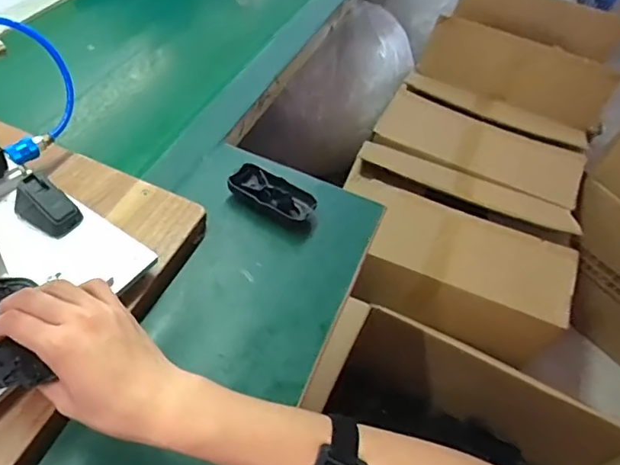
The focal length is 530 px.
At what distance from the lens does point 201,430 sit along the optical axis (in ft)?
1.164

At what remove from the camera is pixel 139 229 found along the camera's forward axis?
1.880 ft

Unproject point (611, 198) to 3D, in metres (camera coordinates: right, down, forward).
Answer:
(0.752, -0.086, 1.458)

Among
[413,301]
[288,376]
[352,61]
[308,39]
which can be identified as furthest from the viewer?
[352,61]

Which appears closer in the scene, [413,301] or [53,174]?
[53,174]

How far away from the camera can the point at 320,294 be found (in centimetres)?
59.9

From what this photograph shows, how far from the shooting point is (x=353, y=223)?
0.663m

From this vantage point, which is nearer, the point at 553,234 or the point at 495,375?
the point at 495,375

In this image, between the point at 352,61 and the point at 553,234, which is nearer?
the point at 553,234

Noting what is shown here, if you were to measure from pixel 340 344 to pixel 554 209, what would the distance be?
71.4 centimetres

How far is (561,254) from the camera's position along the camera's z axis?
3.909 ft

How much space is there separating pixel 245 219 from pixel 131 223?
141 millimetres

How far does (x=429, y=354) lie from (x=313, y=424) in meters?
0.743

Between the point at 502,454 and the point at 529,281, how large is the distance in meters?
0.367

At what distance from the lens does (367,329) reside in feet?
3.554

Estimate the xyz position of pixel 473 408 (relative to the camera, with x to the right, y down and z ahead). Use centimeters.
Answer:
(32.3, 35.9, 113.2)

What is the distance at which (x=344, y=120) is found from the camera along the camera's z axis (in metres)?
1.483

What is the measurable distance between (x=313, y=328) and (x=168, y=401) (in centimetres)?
23.6

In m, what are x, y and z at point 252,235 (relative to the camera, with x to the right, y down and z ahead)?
(-0.072, 0.003, 0.636)

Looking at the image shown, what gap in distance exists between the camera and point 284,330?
0.560 meters

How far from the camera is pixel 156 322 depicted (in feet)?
1.747

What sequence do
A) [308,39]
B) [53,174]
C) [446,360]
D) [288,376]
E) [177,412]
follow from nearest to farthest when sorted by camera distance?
[177,412] < [288,376] < [53,174] < [308,39] < [446,360]

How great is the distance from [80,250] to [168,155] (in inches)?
8.84
